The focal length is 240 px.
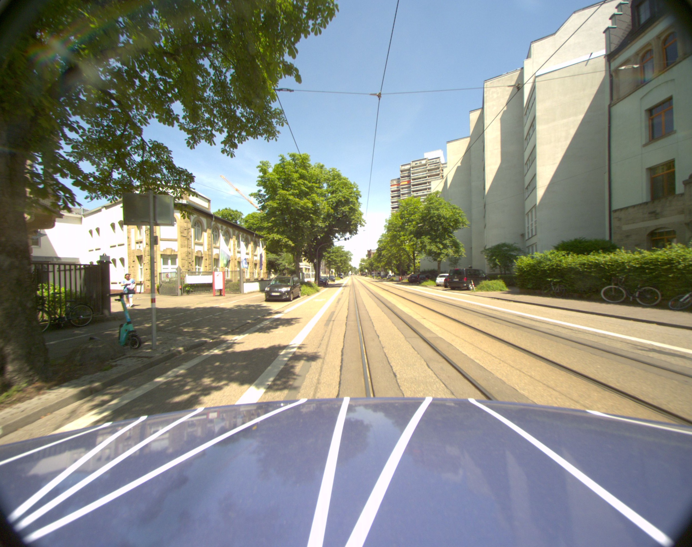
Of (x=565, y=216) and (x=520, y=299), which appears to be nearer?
(x=520, y=299)

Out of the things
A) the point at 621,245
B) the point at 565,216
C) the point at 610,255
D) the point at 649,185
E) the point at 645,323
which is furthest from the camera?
the point at 565,216

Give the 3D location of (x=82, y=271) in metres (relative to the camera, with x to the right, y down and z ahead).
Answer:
(-8.72, -0.16, 8.01)

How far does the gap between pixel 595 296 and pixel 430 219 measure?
808 inches

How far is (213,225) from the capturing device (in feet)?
85.5

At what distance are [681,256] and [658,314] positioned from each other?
229 centimetres

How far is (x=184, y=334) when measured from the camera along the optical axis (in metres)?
7.53

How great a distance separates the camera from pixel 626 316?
8121 mm

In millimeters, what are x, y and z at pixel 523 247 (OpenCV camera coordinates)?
(18996, -3086, 26192)

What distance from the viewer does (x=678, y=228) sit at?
12851 millimetres

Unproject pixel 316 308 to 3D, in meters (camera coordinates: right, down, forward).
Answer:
(-1.60, 1.67, 12.62)

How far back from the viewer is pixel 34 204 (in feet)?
11.9

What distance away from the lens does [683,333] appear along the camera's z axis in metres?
6.15

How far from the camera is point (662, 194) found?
13.6 m

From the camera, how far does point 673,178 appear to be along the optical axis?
12892 millimetres

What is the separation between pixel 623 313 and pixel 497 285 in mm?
11644

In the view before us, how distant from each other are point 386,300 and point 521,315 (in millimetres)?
6730

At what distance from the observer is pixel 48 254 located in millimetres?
25837

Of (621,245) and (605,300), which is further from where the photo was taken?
(621,245)

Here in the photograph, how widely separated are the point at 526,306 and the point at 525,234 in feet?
75.1

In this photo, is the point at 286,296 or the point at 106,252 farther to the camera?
the point at 106,252

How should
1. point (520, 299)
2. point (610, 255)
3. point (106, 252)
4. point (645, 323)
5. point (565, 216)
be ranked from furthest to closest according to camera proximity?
point (106, 252) → point (565, 216) → point (520, 299) → point (610, 255) → point (645, 323)

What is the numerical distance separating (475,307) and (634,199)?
13.5 metres
